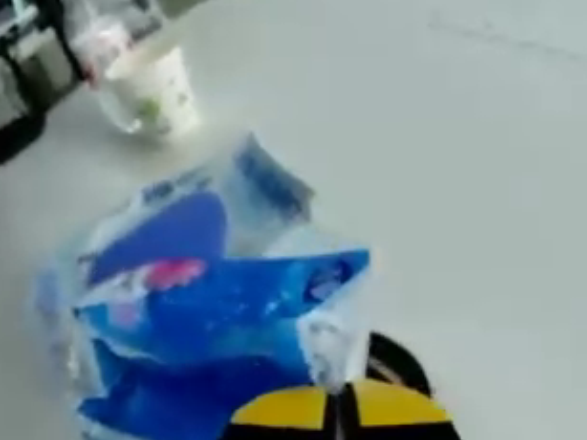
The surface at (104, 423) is 0.044 metres above the table.
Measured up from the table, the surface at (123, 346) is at 0.057 metres.
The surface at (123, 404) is 0.048 metres above the table.
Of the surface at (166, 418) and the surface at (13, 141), the surface at (13, 141) is lower.
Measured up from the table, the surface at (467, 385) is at 0.000 metres.
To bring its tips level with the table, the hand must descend 0.056 metres.
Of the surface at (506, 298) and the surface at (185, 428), the surface at (506, 298) is lower.
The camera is 0.187 metres above the table.
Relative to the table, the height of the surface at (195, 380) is 0.054 metres.
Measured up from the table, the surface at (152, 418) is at 0.048 metres.
